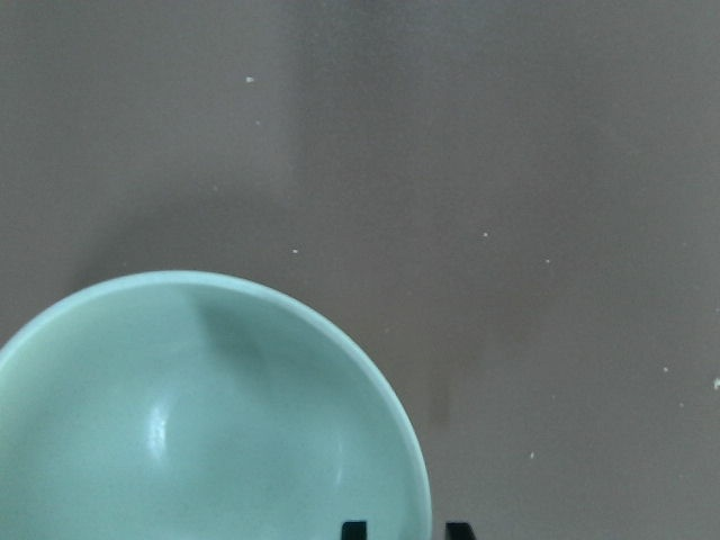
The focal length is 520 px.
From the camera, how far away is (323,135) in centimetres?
18.7

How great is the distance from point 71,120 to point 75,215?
0.035 meters

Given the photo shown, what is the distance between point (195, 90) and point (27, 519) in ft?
0.497

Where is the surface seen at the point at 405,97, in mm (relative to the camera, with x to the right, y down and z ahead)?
(16, -61, 185)

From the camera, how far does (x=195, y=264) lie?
0.630 feet

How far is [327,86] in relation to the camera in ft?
0.608

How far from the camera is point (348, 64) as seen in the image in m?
0.185

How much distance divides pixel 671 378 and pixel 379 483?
11.1 cm

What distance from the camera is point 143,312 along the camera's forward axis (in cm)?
15.7

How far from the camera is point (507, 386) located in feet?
0.624

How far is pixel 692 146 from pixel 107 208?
21.1 centimetres

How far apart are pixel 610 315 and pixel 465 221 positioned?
2.45 inches

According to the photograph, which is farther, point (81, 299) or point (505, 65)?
point (505, 65)

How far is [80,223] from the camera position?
19.3 centimetres

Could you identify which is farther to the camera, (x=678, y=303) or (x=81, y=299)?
(x=678, y=303)

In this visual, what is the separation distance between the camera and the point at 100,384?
17.2 centimetres

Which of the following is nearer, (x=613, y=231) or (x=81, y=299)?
(x=81, y=299)

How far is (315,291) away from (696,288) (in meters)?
0.137

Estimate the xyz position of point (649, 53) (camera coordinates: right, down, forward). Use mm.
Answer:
(100, -75, 180)

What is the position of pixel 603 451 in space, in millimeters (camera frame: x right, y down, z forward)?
(89, 67, 190)

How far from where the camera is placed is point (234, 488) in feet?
0.638
